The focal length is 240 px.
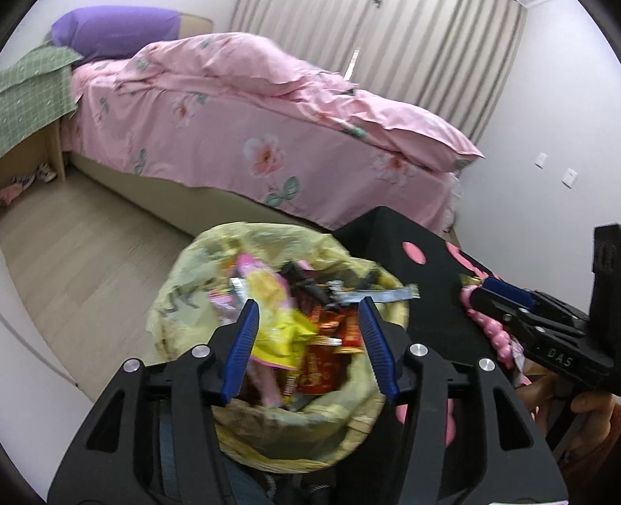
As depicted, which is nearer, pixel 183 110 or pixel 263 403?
pixel 263 403

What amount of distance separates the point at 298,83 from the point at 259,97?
0.101 meters

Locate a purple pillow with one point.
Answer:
(116, 30)

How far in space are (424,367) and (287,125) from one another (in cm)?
57.3

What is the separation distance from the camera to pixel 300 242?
281mm

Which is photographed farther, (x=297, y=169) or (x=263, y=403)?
(x=297, y=169)

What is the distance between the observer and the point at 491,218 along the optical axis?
1287 millimetres

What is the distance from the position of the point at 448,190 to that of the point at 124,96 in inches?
43.24

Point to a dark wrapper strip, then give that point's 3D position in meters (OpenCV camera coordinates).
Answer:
(388, 296), at (0.079, 0.044, 0.232)

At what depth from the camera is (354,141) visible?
0.505 meters

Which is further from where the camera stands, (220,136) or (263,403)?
(220,136)

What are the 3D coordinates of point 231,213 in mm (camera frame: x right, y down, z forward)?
(-239, -118, 702)

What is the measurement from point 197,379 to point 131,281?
83.6cm

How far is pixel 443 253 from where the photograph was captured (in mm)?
393

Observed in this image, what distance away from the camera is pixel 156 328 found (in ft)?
0.517

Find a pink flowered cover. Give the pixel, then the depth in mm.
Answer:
(239, 125), 544 mm

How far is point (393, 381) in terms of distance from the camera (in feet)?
0.224

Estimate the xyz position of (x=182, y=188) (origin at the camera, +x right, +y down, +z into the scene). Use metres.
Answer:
(-0.422, -0.209, 0.700)

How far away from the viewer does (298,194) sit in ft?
2.023

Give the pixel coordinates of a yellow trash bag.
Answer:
(190, 301)

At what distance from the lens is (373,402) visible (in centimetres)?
17.9
